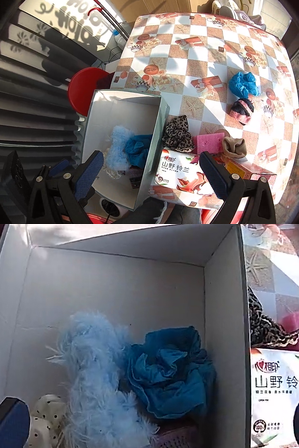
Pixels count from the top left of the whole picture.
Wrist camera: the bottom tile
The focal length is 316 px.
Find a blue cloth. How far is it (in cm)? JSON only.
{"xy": [171, 374], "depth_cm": 26.4}
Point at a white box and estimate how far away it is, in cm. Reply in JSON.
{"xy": [223, 320], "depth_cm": 29.3}
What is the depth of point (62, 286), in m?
0.321
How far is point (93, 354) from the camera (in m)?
0.254
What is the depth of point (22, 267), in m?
0.298
